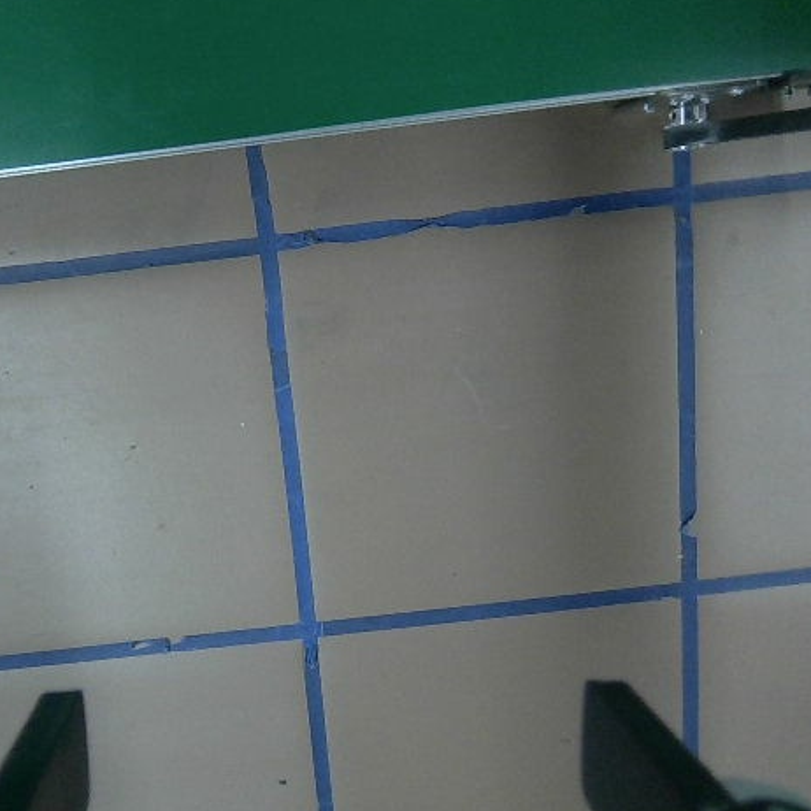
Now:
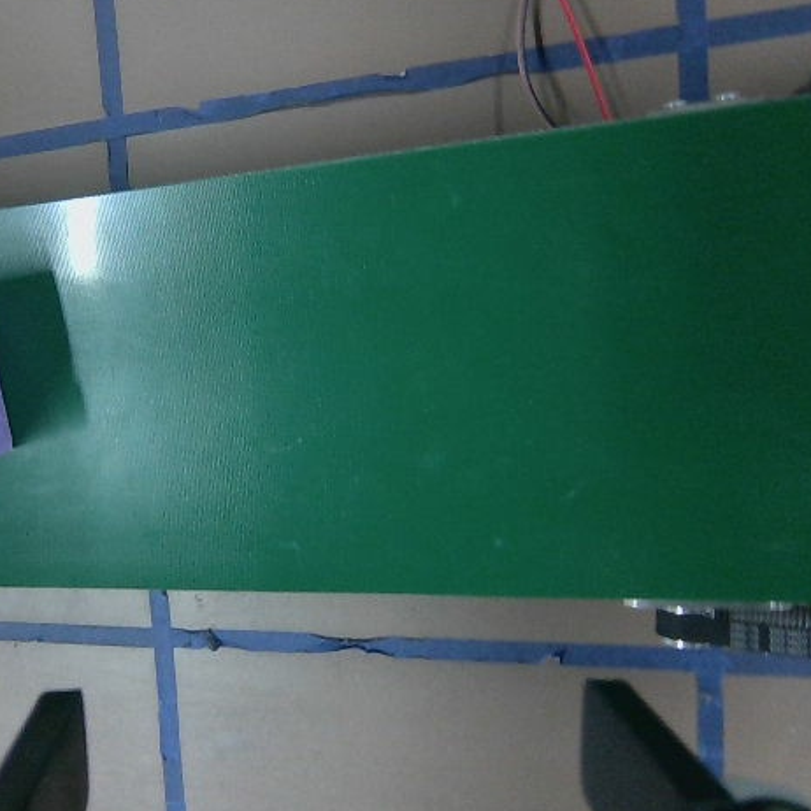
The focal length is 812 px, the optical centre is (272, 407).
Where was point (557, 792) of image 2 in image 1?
[583, 314]
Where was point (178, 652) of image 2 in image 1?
[282, 254]
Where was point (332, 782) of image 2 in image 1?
[415, 341]
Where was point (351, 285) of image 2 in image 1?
out of view
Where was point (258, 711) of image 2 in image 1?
[353, 294]
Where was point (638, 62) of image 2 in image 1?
out of view
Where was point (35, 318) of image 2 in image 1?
out of view
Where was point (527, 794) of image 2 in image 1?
[562, 320]
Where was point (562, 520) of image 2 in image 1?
[633, 29]
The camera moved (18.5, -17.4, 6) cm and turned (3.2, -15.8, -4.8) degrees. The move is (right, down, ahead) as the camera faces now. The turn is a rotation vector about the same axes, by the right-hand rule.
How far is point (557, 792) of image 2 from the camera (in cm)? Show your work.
Same point in image 1: (583, 314)
Lens distortion: small
With the camera's turn undone = (583, 314) rotated by (-3.2, 15.8, 4.8) degrees = (882, 389)
Parallax in y = 389 − 792 = -403 px
Pixels from centre = 389 − 407 = -18 px
Depth = (focal length × move down − pixels from centre × move ahead) ÷ parallax = (812 × (-17.4) − (-18) × 6) ÷ (-403) = (-14128.8 − (-108)) ÷ (-403) = -14020.8 ÷ (-403) = 34.8 cm
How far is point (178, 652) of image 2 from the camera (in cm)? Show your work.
Same point in image 1: (282, 254)
Lens distortion: small
With the camera's turn undone = (282, 254) rotated by (-3.2, 15.8, 4.8) degrees = (523, 306)
Parallax in y = 306 − 652 = -346 px
Pixels from centre = 306 − 407 = -101 px
Depth = (focal length × move down − pixels from centre × move ahead) ÷ parallax = (812 × (-17.4) − (-101) × 6) ÷ (-346) = (-14128.8 − (-606)) ÷ (-346) = -13522.8 ÷ (-346) = 39.1 cm
